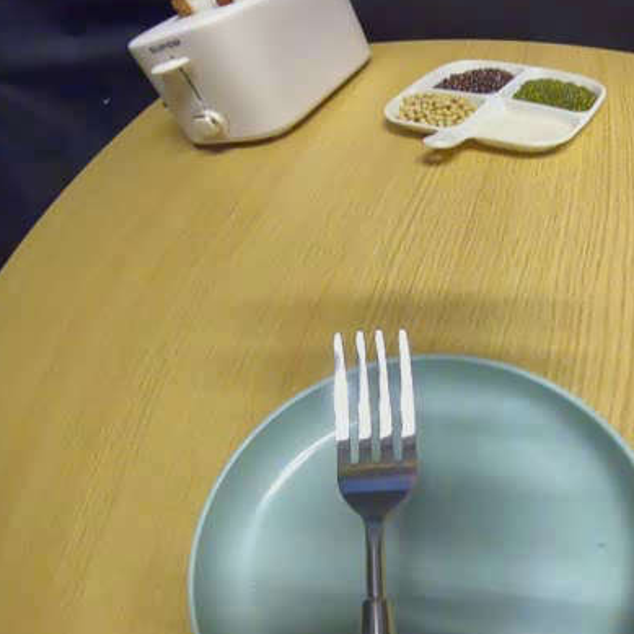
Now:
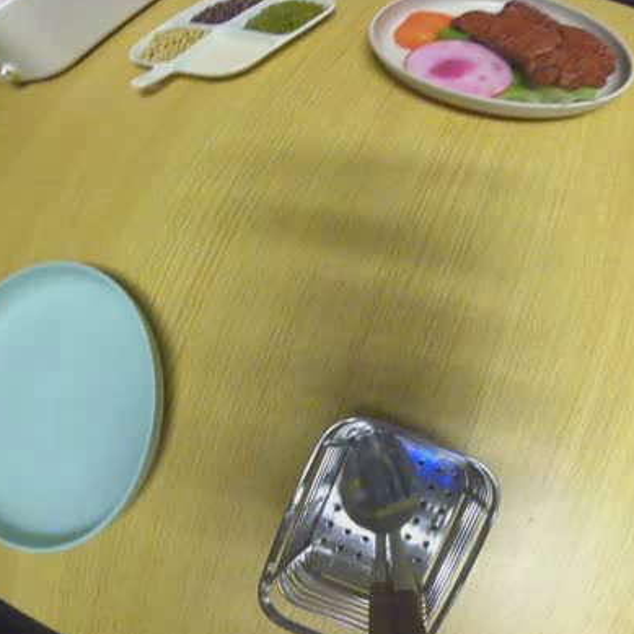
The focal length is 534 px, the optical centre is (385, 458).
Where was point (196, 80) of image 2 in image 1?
[494, 153]
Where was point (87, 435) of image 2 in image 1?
[511, 610]
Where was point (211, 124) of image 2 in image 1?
[551, 204]
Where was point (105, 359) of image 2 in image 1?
[533, 494]
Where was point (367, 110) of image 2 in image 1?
out of view
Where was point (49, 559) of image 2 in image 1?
out of view
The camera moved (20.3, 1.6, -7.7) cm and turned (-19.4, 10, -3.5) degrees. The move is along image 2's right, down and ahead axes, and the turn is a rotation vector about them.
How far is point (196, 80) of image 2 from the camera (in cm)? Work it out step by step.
Same point in image 1: (494, 153)
Lens distortion: too large to triangulate
Depth by eye ≈ 30.9 cm
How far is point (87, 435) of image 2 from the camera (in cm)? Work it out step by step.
Same point in image 1: (511, 610)
Lens distortion: too large to triangulate
Depth by eye ≈ 30.5 cm
